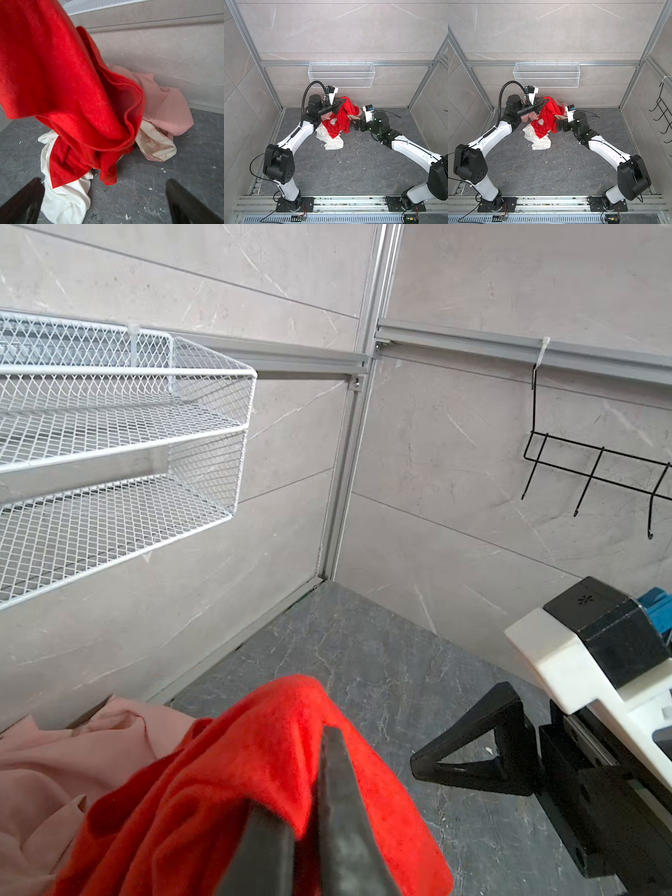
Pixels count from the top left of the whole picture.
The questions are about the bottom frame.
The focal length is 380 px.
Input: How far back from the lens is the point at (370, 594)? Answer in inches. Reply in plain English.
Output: As far as I can tell, the point at (370, 594) is 34.2 in from the camera.
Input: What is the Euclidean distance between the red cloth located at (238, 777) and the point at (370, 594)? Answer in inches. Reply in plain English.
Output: Straight-line distance, the red cloth located at (238, 777) to the point at (370, 594): 31.6 in.
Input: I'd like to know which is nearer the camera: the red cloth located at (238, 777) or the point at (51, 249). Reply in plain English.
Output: Out of the red cloth located at (238, 777) and the point at (51, 249), closest to the camera is the red cloth located at (238, 777).
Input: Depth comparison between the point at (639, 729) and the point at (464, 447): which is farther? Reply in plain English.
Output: Seen from the camera, of the point at (639, 729) and the point at (464, 447) the further one is the point at (464, 447).
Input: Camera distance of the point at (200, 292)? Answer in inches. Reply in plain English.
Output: The camera's distance to the point at (200, 292) comes out to 14.4 in.
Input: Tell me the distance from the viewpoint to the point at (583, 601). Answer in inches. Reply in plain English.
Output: In this image, the depth of the point at (583, 601) is roughly 6.6 in.
